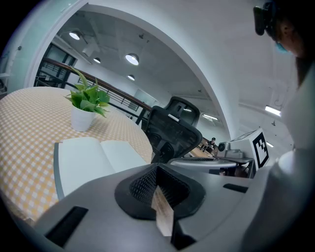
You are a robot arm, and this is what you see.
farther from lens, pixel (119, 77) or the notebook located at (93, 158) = pixel (119, 77)
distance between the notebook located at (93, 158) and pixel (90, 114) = 0.157 m
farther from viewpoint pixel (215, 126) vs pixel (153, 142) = pixel (215, 126)
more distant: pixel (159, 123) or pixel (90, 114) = pixel (159, 123)
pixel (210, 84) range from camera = 1.323 m
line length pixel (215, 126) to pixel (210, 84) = 4.516 m
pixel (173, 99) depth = 0.601 m
